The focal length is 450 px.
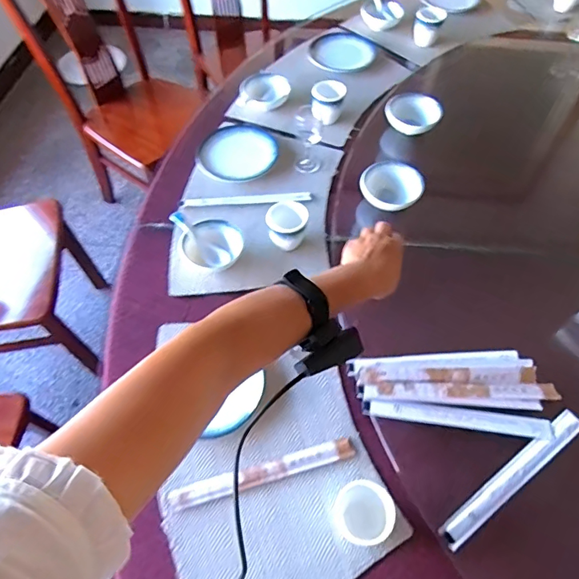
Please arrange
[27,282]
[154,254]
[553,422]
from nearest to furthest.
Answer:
[553,422], [154,254], [27,282]

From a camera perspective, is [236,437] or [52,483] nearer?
[52,483]

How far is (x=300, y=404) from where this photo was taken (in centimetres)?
71.0

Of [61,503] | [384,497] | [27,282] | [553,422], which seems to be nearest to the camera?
[61,503]

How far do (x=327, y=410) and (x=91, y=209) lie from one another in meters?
1.658

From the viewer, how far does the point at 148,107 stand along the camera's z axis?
1.857 m

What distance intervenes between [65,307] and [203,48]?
1.226m

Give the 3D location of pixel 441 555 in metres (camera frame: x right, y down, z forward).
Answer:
(0.200, 0.351, 0.594)

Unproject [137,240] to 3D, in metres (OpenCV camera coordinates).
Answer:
(-0.299, -0.096, 0.886)

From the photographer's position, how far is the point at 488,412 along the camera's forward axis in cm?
66.4

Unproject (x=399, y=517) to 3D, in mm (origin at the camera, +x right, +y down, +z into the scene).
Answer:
(151, 311, 613)

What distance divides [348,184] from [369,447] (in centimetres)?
52.7

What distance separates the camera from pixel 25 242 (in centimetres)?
160.0

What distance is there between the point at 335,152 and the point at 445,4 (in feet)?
2.551

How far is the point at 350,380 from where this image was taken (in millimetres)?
698

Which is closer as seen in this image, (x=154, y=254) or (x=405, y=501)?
(x=405, y=501)

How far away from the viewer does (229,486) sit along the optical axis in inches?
24.93

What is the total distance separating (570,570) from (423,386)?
311mm

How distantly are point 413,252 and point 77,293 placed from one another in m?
1.276

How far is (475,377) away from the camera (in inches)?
26.89

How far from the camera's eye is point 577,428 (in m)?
0.648

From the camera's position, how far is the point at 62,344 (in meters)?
1.619

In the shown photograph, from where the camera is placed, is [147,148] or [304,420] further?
[147,148]
